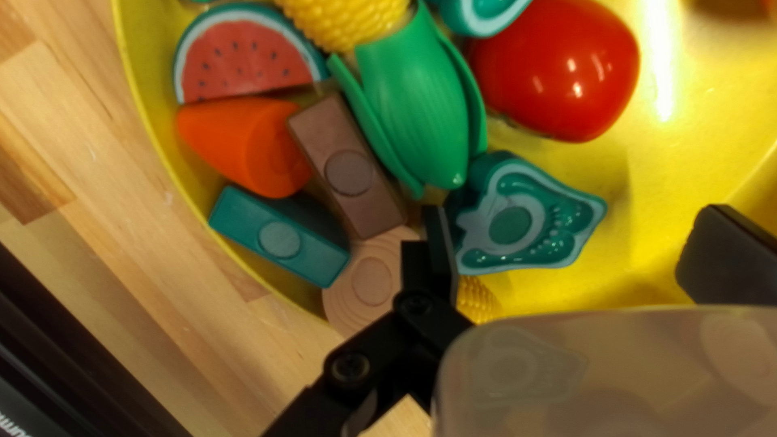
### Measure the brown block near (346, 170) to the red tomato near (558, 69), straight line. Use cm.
About 7.2 cm.

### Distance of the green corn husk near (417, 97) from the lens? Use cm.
It's roughly 13.0 cm from the lens.

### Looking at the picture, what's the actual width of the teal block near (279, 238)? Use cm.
2.8 cm wide.

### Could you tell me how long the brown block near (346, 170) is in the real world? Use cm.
It's about 4.9 cm long.

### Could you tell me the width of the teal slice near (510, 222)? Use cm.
I'd say 5.6 cm.

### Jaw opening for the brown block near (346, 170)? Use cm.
I'd estimate 1.9 cm.

